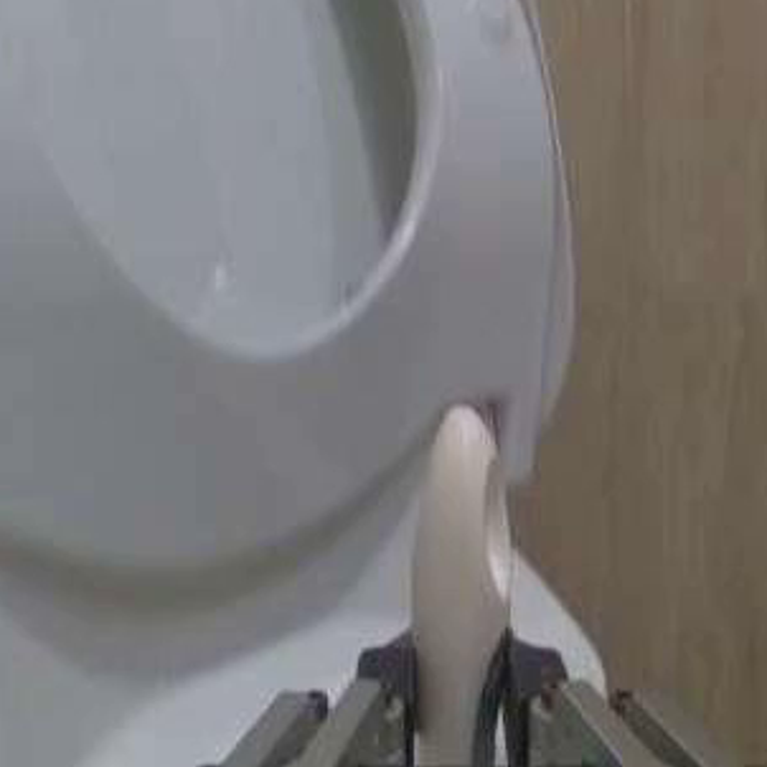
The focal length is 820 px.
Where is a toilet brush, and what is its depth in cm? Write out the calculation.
Position in the image: (458, 542)
Edges: (412, 585), (511, 585)
Size in the image = 511 − 412 = 99 px
True size ≈ 2.4 cm
Depth = focal length × true size ÷ size in the image = 820 × 2.4 ÷ 99 = 19.9 cm
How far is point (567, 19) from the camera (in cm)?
76.5
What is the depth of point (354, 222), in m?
0.426
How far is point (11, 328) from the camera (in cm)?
25.0
